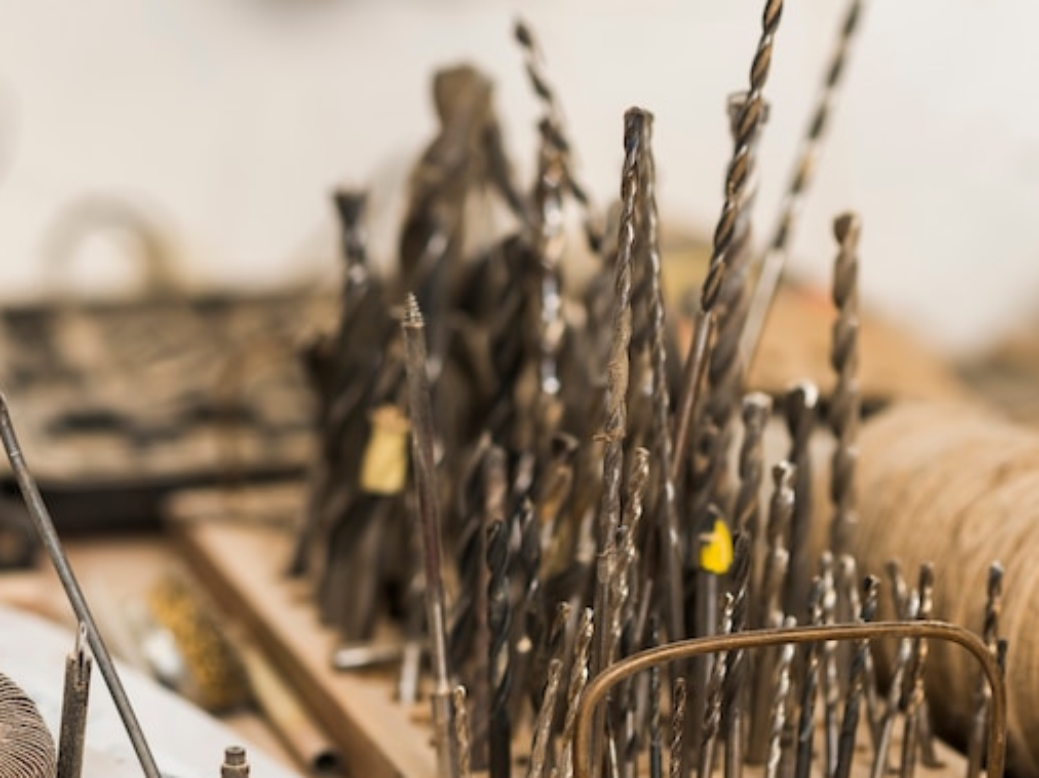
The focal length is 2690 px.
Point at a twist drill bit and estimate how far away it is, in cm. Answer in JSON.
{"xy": [662, 403], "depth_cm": 71.9}
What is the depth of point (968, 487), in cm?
78.9
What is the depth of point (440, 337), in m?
0.854
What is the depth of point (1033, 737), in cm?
75.1
